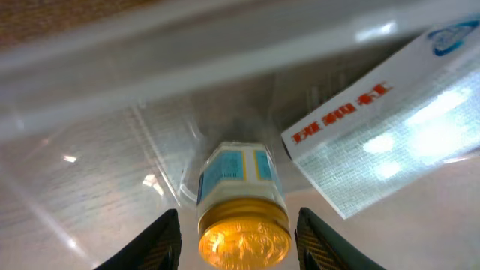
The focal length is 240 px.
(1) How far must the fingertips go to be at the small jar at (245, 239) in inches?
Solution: 0.3 in.
